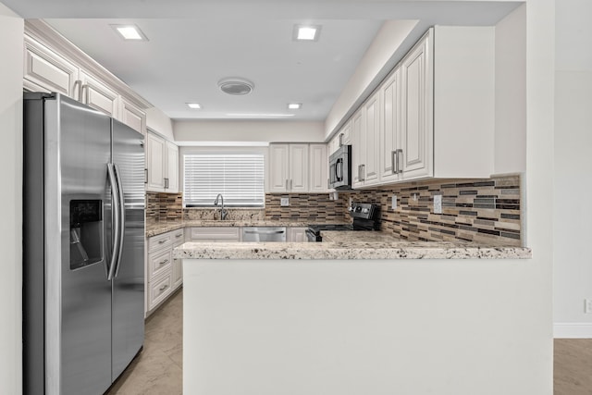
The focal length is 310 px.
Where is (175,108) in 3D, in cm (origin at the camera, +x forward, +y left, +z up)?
(395, 155, 114)

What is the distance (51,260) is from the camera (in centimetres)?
151

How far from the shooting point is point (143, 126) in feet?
9.98

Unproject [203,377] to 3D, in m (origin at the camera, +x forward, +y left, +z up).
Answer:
(1.27, 0.38, -0.75)

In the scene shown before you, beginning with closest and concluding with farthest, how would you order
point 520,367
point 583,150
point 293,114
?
point 520,367, point 583,150, point 293,114

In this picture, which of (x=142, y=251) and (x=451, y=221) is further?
(x=142, y=251)

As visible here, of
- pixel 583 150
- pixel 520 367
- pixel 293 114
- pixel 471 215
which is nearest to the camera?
pixel 520 367

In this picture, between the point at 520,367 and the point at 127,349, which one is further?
the point at 127,349

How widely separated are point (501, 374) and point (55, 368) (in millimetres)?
2071

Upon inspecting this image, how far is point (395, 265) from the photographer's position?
128cm

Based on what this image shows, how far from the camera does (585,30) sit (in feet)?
6.86

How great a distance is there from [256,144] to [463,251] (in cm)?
397

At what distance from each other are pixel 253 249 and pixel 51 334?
116 cm

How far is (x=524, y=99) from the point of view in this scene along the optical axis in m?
1.32

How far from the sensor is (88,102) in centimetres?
214

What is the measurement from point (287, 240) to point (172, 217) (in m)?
1.97

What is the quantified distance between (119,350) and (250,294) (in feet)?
4.61

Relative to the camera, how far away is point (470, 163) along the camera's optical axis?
4.95ft

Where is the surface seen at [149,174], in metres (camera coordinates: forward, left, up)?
(3.69, 1.76, 0.28)

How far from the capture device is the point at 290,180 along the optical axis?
4.74m

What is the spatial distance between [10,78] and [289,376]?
185cm

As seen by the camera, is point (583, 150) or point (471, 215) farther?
point (583, 150)

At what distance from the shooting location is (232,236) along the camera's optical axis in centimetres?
443
